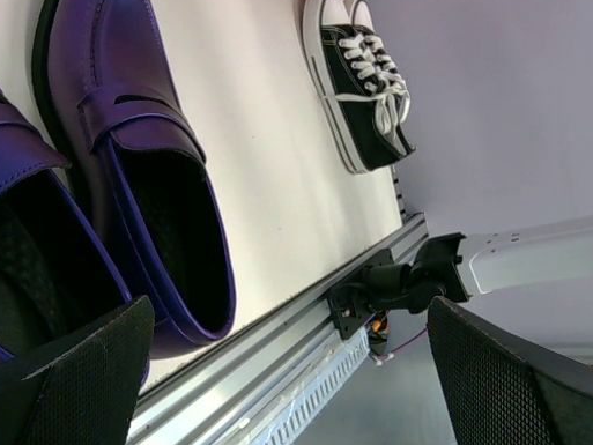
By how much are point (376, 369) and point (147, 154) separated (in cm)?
48.9

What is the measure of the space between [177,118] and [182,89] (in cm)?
14.2

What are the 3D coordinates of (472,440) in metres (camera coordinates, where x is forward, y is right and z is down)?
(0.106, 0.042, 0.053)

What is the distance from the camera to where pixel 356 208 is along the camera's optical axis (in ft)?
2.200

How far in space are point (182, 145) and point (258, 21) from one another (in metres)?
0.319

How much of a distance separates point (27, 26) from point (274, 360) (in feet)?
1.162

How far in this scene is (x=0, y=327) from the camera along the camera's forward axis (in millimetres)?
232

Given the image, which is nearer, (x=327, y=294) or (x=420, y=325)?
(x=327, y=294)

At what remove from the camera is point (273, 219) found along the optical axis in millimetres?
502

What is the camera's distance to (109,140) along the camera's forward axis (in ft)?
0.866

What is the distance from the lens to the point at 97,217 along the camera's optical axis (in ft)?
0.892

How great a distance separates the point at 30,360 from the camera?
0.087 metres

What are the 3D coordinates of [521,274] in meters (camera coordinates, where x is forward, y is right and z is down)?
(0.496, 0.250, 0.058)

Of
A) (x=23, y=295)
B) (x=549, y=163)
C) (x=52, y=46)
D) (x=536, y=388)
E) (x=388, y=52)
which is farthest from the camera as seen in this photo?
(x=388, y=52)

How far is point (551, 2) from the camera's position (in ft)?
2.361

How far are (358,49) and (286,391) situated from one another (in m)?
0.448

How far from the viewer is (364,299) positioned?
60.9 cm

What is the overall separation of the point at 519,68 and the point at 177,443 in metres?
0.760

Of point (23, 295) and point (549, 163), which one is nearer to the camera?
point (23, 295)

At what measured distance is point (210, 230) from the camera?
0.315 meters

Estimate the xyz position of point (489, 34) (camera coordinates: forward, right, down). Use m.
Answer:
(0.773, 0.325, -0.317)

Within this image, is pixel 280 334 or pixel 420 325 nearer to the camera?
pixel 280 334

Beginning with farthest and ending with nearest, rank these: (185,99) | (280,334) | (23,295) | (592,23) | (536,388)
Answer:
(592,23) > (280,334) > (185,99) > (23,295) > (536,388)
